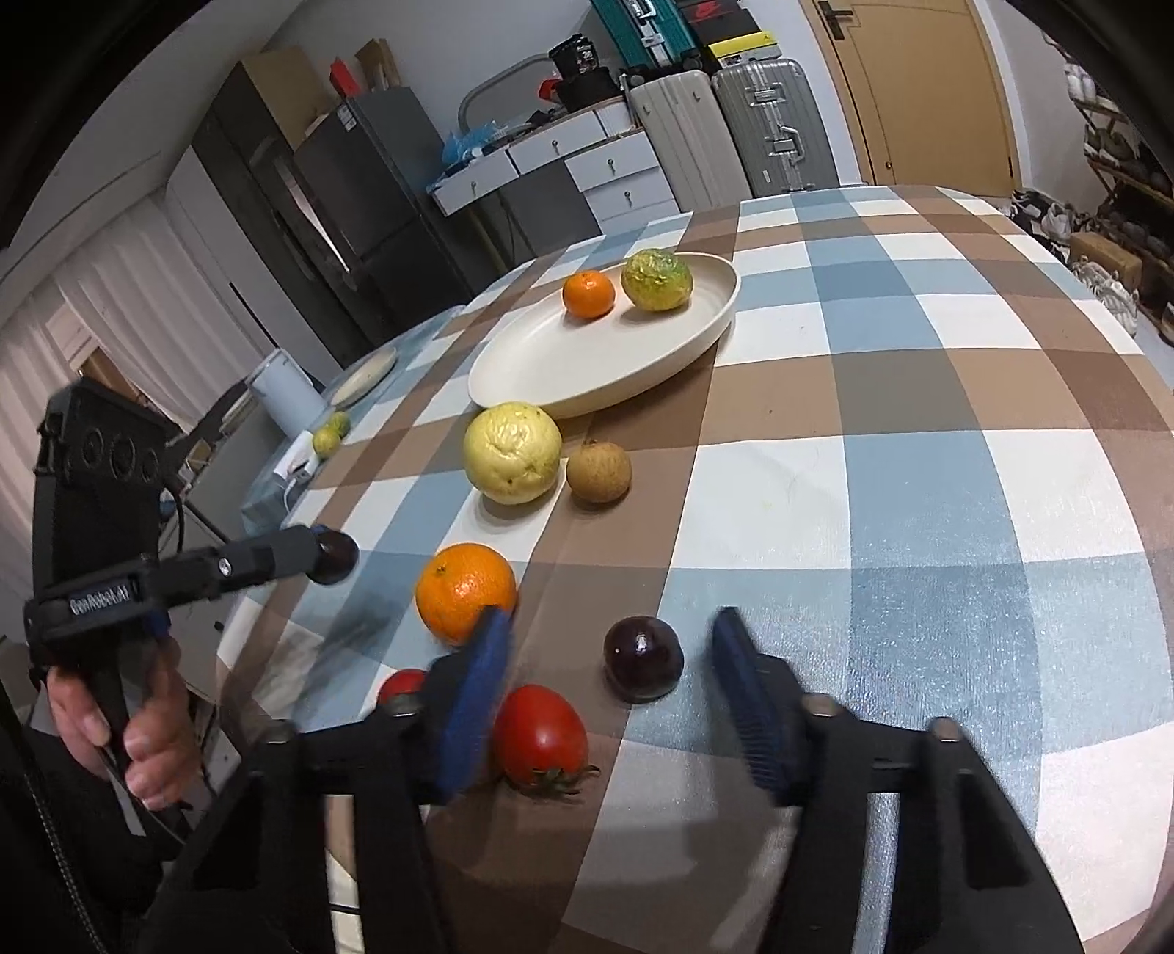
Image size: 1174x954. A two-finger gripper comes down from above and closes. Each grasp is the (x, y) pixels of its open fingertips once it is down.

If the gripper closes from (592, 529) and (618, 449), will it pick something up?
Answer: Yes

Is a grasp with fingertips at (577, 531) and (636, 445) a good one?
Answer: Yes

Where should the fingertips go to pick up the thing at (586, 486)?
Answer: [[557, 546], [648, 432]]

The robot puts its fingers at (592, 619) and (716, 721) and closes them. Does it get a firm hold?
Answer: Yes

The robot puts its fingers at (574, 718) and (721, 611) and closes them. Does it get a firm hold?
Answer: No

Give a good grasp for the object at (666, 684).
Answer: [[589, 678], [720, 649]]

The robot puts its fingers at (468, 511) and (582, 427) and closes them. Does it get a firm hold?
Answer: Yes

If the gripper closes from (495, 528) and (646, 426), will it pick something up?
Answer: No

